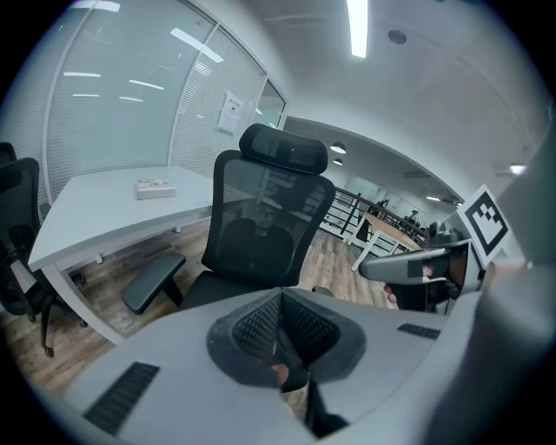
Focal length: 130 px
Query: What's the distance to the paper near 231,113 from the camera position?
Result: 1308 millimeters
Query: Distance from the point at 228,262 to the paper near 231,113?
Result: 1772 millimeters
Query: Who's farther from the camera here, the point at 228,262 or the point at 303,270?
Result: the point at 303,270
